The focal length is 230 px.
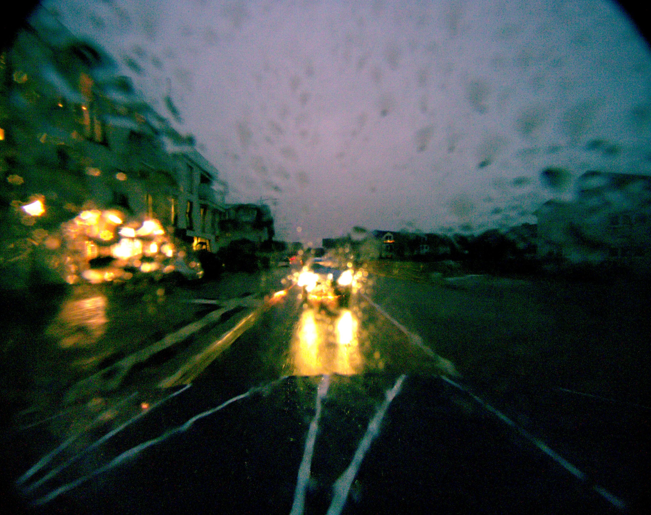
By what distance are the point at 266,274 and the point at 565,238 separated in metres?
30.6

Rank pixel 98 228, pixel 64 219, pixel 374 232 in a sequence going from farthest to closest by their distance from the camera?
pixel 374 232
pixel 98 228
pixel 64 219

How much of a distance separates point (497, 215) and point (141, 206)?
22.6m

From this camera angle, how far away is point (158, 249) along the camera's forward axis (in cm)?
1572

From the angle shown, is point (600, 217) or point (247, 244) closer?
point (600, 217)

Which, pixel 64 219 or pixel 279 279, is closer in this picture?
pixel 64 219

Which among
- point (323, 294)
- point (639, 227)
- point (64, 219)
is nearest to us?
point (323, 294)

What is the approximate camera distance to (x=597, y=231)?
21480mm

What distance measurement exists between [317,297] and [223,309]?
3027 millimetres

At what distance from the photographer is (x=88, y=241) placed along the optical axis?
11.2 metres

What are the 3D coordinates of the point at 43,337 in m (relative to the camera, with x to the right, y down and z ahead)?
(-5.26, 1.43, 4.24)

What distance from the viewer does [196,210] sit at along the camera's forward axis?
819 inches

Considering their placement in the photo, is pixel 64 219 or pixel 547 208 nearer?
pixel 64 219

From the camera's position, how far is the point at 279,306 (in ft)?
26.5

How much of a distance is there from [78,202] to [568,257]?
1522 inches

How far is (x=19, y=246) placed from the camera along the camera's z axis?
8021mm

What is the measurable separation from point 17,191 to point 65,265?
2.83 meters

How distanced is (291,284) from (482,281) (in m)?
11.1

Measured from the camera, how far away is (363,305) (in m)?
7.88

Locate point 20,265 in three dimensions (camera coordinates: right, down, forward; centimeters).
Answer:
(-1078, 18, 806)

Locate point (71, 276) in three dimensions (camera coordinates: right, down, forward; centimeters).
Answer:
(-1099, 72, 983)

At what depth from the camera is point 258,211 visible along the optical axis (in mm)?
39637

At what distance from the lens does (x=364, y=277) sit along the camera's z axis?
18265 millimetres
